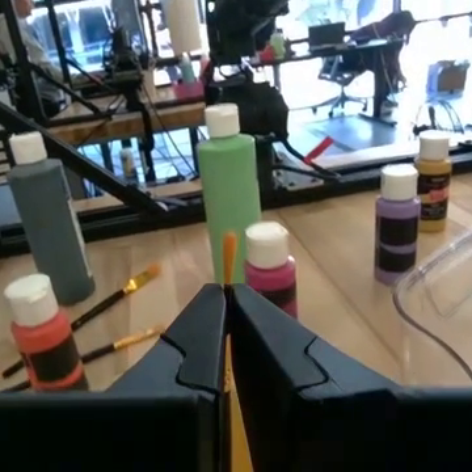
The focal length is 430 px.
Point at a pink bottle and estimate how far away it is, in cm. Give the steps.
Pixel: (270, 262)
Opposite edges: (244, 271), (294, 269)
Apparent size = sqrt((294 - 244)^2 + (271 - 269)^2) = 50 px
Actual size ≈ 3.2 cm
Distance from the camera = focal length * actual size / apparent size = 430 * 3.2 / 50 = 27.5 cm
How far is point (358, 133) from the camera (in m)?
3.30
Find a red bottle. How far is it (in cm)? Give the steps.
Pixel: (41, 328)
Opposite edges: (16, 344), (69, 328)
Apparent size = sqrt((69 - 16)^2 + (344 - 328)^2) = 55 px
Actual size ≈ 3.2 cm
Distance from the camera = focal length * actual size / apparent size = 430 * 3.2 / 55 = 25.0 cm
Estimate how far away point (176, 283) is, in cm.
42.4
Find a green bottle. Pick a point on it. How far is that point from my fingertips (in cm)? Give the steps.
Where the fingertips would meet: pixel (235, 305), depth ≈ 10.9 cm
Green bottle: pixel (227, 151), depth ≈ 34.4 cm
Ahead = object depth - fingertip depth = 34.4 - 10.9 = 23.5 cm
Right of the fingertips ≈ 1.6 cm
Down from the fingertips ≈ -8.3 cm
Total distance = sqrt(ahead^2 + right^2 + down^2) = sqrt(23.5^2 + 1.6^2 + (-8.3)^2) = 25.0 cm
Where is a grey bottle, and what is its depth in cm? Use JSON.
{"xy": [37, 175], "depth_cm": 36.1}
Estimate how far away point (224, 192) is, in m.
0.36
